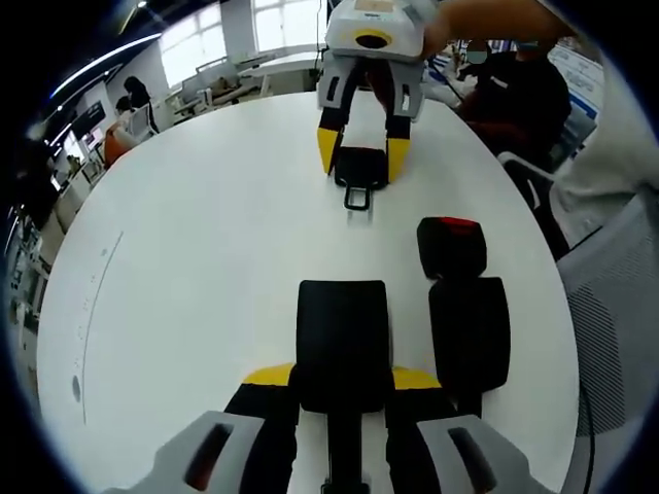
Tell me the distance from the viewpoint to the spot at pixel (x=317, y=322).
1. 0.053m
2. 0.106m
2. 0.106m
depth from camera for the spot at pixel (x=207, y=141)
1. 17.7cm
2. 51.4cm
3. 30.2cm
3. 30.2cm
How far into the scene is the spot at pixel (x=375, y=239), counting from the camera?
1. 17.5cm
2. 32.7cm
1. 17.5cm
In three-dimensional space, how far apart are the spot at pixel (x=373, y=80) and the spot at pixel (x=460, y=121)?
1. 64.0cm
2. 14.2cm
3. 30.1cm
3. 30.1cm
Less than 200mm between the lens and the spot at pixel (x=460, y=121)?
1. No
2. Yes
1. No
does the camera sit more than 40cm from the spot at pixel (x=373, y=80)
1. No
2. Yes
1. No
